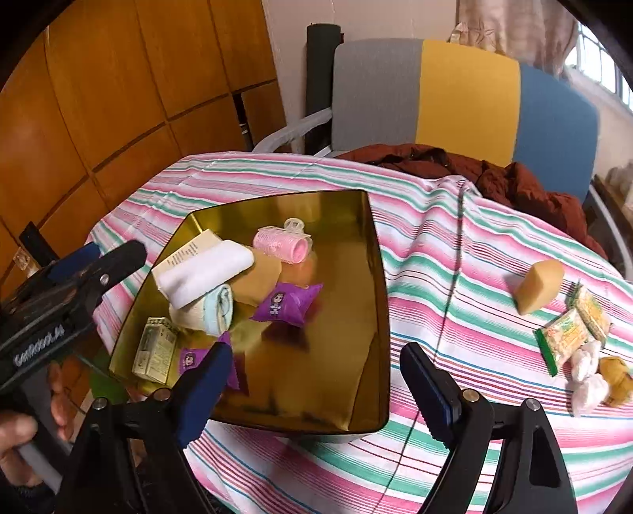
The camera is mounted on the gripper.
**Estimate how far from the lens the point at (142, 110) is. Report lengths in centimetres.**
About 59.3 cm.

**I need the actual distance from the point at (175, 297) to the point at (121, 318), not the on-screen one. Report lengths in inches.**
My estimate is 7.8 in.

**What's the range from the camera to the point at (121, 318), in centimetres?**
Estimated at 28.7 cm.

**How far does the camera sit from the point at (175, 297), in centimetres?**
Its depth is about 20.0 cm.

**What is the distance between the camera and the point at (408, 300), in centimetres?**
Looks like 24.0 cm.

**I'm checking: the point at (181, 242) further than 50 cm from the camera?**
No.

